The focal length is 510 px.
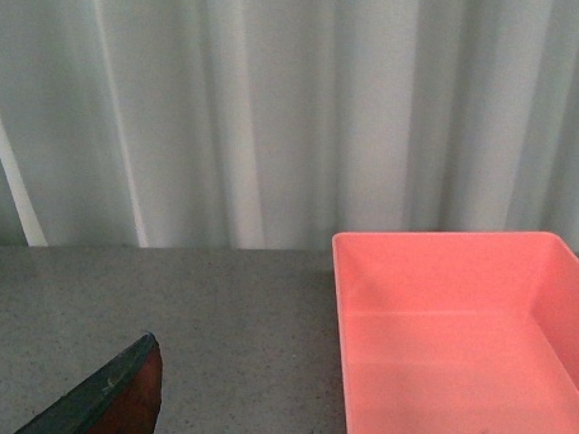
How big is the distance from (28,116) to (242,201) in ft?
0.938

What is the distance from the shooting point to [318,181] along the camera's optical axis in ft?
2.276

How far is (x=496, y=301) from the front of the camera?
0.560 meters

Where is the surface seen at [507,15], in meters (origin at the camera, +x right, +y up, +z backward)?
(0.244, 0.226, -0.559)

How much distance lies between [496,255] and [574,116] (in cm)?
23.6

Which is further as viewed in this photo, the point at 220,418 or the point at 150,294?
the point at 150,294

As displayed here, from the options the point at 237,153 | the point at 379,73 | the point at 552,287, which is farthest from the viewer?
the point at 237,153

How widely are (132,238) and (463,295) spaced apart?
0.465 metres

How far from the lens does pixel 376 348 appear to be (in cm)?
51.9

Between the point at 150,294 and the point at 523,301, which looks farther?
the point at 150,294

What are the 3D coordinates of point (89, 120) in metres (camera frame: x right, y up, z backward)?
(-0.259, 0.125, -0.679)

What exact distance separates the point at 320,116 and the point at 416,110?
0.398 ft

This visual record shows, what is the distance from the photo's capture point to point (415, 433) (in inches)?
16.69

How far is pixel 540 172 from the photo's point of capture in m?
0.660

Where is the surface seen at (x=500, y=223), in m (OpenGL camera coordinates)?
(0.290, -0.009, -0.677)

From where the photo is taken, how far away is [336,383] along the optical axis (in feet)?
1.566

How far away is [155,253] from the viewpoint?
0.709m

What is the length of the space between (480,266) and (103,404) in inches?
20.54

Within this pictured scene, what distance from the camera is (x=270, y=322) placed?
564 millimetres

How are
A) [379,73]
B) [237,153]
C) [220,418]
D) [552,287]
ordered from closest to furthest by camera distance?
1. [220,418]
2. [552,287]
3. [379,73]
4. [237,153]

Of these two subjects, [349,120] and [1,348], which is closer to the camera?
[1,348]

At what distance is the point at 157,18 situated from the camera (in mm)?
601

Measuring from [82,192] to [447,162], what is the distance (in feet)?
1.663
